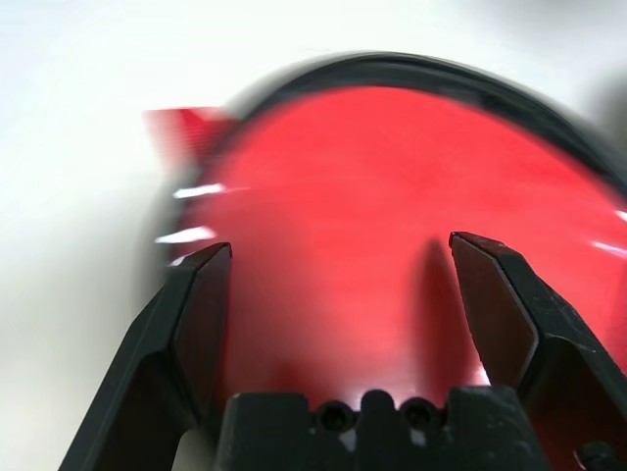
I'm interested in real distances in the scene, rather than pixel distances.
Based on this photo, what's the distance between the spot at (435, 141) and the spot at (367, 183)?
approx. 3.5cm
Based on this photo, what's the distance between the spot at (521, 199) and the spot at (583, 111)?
approx. 8.9cm
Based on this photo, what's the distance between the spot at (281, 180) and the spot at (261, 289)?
approx. 4.1cm
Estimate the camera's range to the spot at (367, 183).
approx. 14.1cm
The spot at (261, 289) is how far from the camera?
approx. 12.5cm
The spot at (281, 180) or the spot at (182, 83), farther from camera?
the spot at (182, 83)
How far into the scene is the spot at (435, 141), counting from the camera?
approx. 15.1cm
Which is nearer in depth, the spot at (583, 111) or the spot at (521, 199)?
the spot at (521, 199)
